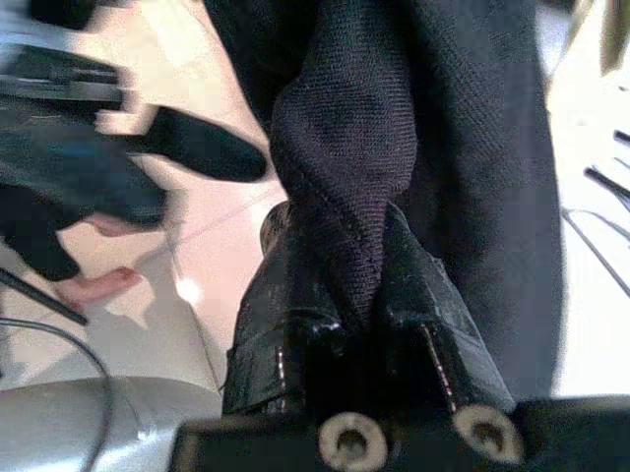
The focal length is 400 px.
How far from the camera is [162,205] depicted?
4.65 inches

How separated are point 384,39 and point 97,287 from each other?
1.144 meters

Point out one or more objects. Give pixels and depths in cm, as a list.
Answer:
- cloth (345, 147): 6.5 cm

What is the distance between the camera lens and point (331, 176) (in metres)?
0.064

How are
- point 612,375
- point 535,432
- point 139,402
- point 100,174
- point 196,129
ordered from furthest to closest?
point 612,375 → point 139,402 → point 196,129 → point 100,174 → point 535,432

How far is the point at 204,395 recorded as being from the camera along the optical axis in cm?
33.6

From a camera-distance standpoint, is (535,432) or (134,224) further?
(134,224)

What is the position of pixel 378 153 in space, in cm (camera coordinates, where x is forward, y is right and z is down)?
(6.7, 1.1, -1.3)

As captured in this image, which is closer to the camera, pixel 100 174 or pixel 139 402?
pixel 100 174

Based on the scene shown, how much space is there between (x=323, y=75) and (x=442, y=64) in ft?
0.068

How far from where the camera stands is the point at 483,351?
59mm

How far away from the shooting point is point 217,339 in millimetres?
922

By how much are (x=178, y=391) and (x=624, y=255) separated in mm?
907

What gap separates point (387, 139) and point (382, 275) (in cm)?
2.4

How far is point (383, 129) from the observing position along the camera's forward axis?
6.7cm

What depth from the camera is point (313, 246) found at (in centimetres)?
6.3

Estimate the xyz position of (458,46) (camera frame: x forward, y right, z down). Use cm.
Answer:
(6.7, 2.4, -3.2)

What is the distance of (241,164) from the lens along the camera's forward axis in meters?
0.191
